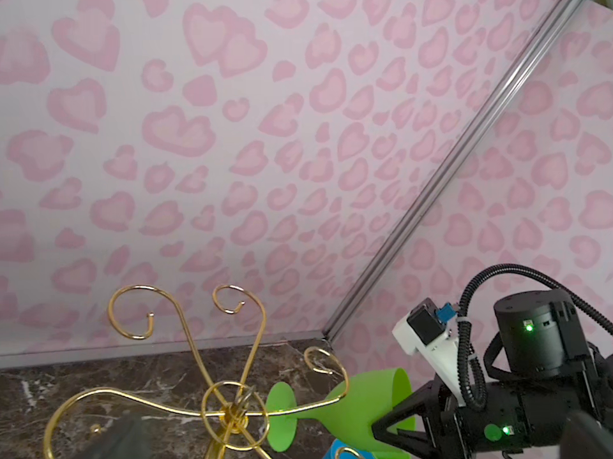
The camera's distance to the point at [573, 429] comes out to 3.4 inches.
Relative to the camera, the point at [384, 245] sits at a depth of 41.1 inches.
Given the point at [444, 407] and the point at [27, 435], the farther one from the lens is the point at [27, 435].
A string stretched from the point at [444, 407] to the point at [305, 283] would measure 22.6 inches.
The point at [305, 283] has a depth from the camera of 38.3 inches.
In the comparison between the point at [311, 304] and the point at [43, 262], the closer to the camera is the point at [43, 262].
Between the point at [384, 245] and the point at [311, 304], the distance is 8.6 inches.
